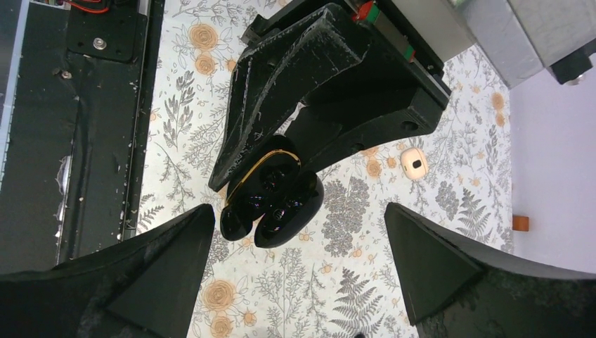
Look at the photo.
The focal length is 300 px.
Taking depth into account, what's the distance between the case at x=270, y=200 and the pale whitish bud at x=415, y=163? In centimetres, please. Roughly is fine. 42
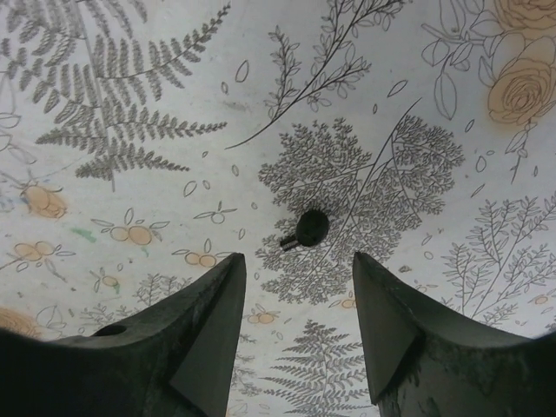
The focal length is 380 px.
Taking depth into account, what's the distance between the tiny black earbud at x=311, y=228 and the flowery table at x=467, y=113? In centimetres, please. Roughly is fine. 8
